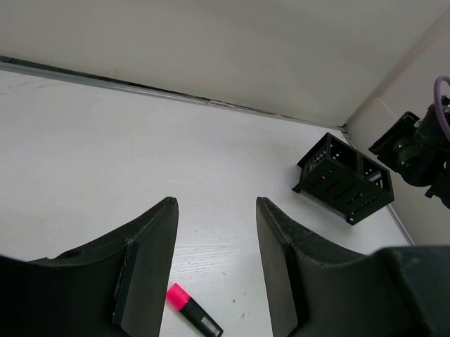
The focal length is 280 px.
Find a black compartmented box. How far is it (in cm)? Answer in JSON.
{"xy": [344, 180], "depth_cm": 60.8}
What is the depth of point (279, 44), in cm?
68.9
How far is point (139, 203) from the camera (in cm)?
49.0
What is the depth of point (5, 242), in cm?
37.4
